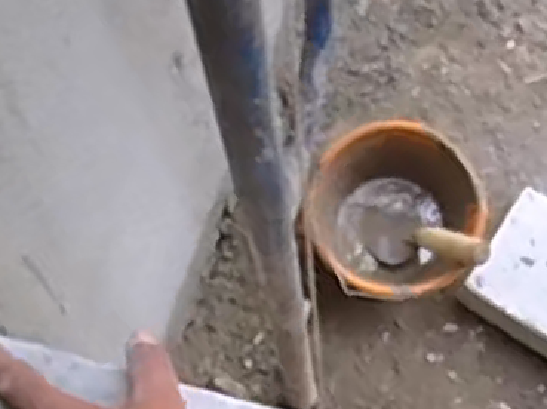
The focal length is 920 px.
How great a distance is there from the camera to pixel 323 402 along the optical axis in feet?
4.399

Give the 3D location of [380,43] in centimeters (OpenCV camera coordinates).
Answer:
(18.3, -27.5, 157.6)

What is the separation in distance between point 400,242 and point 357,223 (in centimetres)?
9.1

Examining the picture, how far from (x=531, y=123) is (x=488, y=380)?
0.442 m

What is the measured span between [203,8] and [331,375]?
0.980 m

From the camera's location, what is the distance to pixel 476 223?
129.4 cm

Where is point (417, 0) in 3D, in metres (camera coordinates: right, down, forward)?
(0.251, -0.356, 1.604)

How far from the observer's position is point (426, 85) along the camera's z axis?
5.061 ft

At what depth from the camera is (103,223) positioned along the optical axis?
3.048 feet

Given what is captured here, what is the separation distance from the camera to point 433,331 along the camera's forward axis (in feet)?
4.598

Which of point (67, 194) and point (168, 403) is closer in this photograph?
point (168, 403)

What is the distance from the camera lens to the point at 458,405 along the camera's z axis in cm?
135.5

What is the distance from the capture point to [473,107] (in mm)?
1533

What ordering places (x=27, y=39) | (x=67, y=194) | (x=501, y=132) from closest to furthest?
(x=27, y=39), (x=67, y=194), (x=501, y=132)

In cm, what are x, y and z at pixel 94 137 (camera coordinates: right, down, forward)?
(-16.1, -6.1, 86.0)

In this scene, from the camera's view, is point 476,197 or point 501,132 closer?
point 476,197

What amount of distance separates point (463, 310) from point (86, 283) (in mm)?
684

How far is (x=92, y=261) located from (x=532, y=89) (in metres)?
0.907

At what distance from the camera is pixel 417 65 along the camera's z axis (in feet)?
5.117

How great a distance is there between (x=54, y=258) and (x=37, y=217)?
0.222ft

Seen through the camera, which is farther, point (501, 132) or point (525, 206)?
point (501, 132)

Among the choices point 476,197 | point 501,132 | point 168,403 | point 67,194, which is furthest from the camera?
point 501,132

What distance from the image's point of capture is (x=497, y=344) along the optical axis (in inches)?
54.68
